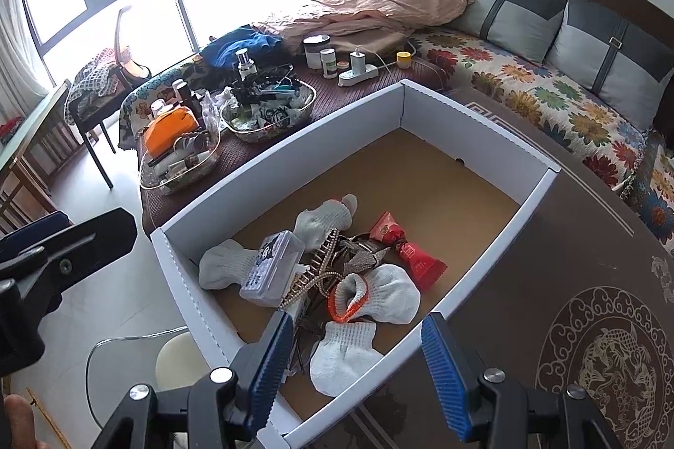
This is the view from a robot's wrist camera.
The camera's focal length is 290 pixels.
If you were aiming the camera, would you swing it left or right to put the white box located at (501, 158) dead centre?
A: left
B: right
B
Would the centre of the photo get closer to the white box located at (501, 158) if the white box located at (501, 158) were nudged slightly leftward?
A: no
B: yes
B
